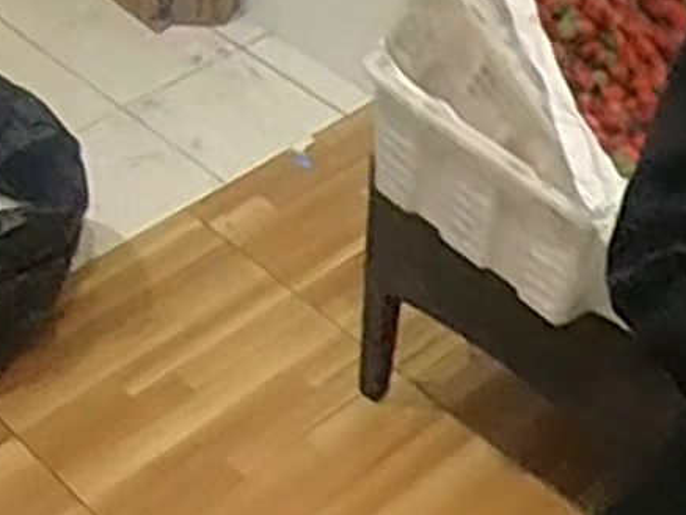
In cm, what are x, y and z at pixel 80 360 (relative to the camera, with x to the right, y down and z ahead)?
(-38.2, 14.9, 177.9)

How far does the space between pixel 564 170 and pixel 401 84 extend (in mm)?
220

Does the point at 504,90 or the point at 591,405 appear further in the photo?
the point at 591,405

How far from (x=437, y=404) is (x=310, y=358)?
198mm

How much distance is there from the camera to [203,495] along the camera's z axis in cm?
162.8

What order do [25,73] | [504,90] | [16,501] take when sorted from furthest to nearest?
1. [25,73]
2. [16,501]
3. [504,90]

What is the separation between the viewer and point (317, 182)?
206.2 cm

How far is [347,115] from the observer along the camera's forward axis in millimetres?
2162

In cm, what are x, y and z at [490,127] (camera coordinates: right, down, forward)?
(14.8, -13.0, 127.2)

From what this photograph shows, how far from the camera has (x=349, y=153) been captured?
209.7cm

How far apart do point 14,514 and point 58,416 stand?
0.145m

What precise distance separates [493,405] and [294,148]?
619mm

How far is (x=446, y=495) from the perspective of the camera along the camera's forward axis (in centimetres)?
166.1

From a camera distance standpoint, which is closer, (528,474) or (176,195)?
(528,474)

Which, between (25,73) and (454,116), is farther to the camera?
(25,73)

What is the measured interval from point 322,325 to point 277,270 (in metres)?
0.193

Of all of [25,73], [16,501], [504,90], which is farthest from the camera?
[25,73]

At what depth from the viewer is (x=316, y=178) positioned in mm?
2066

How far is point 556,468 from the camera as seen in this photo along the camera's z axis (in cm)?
166.8

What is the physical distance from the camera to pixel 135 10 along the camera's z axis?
2226 mm

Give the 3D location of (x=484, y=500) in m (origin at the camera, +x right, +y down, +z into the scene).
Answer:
(0.189, 0.324, 1.645)

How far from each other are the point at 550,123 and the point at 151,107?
3.620 ft

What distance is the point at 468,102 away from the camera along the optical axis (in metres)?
1.289
